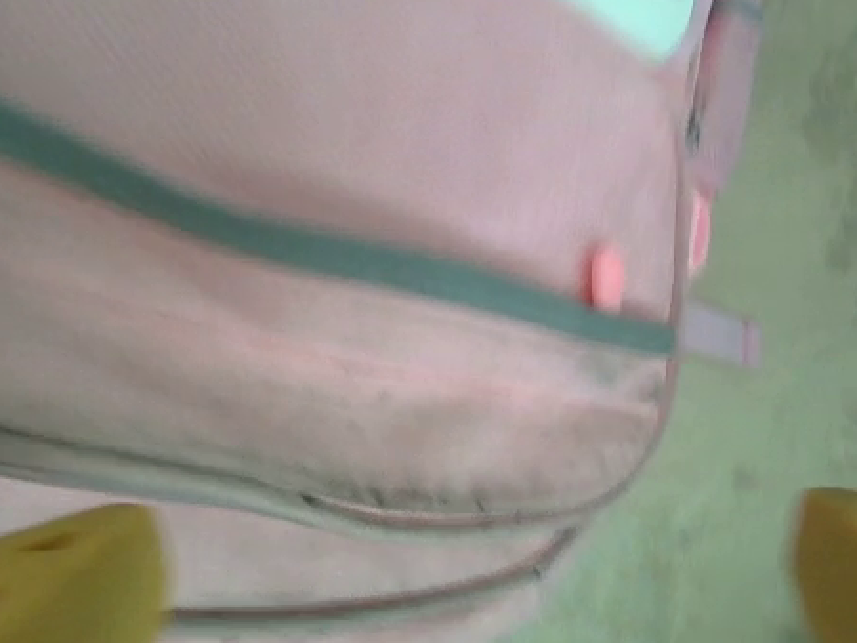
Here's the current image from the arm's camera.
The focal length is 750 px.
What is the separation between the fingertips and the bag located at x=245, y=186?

approximately 96 millimeters

